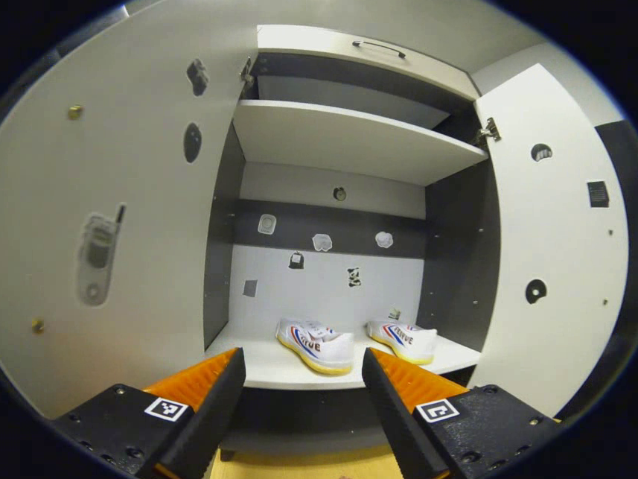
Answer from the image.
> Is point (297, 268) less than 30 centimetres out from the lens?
No.
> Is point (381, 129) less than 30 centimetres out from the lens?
No.
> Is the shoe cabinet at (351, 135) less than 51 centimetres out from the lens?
Yes.
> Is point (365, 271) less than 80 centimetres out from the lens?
Yes.
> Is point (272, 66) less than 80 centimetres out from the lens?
Yes.
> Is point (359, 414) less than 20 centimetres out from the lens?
No.
